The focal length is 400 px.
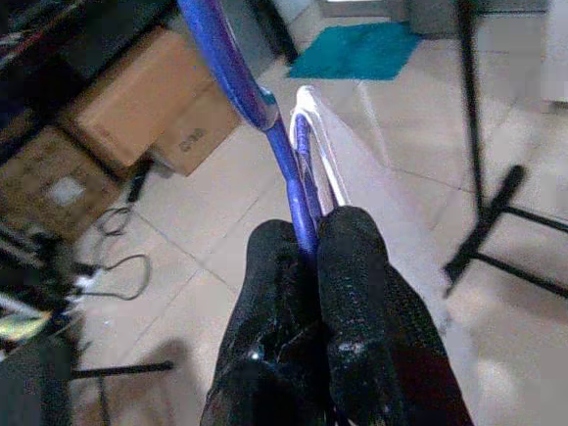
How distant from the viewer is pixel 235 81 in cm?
6.5

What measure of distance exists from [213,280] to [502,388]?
762mm

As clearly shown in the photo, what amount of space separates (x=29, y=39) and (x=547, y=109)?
137.9cm

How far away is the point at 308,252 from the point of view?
3.19 inches

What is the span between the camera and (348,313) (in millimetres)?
62

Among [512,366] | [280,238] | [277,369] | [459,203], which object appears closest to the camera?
[277,369]

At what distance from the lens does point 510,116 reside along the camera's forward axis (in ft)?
3.522

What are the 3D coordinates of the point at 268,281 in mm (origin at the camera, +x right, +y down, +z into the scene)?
(-2, 12, 69)

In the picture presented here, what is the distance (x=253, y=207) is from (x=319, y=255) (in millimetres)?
1204

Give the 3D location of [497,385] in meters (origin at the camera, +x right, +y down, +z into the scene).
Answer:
(0.414, 0.333, 0.764)

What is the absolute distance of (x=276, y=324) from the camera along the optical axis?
0.205 ft

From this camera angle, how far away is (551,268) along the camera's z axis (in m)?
0.827

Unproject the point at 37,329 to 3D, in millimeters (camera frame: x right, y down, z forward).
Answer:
(-781, 370, 1282)

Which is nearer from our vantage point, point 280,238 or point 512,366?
point 280,238

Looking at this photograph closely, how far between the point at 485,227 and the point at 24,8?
129.7 cm

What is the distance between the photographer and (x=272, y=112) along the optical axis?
75 mm

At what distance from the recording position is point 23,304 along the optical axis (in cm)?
132.9

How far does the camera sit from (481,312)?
83.4cm

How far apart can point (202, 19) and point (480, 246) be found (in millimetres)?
970

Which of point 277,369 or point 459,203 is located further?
point 459,203

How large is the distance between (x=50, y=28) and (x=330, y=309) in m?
1.294

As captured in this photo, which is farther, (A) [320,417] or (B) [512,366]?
(B) [512,366]

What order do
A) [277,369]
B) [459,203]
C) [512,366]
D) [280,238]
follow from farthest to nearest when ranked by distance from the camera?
[459,203]
[512,366]
[280,238]
[277,369]
